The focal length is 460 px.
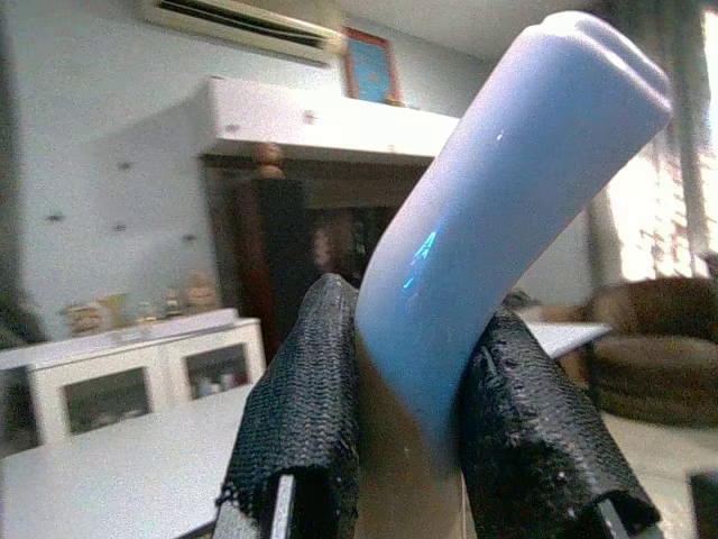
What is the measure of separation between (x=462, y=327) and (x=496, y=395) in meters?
0.012

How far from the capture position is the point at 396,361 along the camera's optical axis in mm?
71

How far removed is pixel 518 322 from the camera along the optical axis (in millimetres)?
75

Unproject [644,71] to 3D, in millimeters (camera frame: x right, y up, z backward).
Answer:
(43, 29, -69)

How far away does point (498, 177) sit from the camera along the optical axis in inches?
2.66

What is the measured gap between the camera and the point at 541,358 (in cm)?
6.6

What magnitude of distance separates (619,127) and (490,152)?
19 millimetres

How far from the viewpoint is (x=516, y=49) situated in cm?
7.2

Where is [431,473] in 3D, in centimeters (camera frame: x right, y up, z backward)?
(1.2, -3.4, -7.4)

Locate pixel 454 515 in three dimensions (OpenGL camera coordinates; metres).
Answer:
(0.016, -0.043, -0.077)

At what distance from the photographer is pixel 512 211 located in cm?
6.8

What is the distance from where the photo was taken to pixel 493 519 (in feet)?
0.199

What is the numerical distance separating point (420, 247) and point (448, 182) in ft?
0.037

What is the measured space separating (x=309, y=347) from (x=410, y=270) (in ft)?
0.063

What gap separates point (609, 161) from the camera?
0.069 metres

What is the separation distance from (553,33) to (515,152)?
0.019 metres

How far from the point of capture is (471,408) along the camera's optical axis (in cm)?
6.5
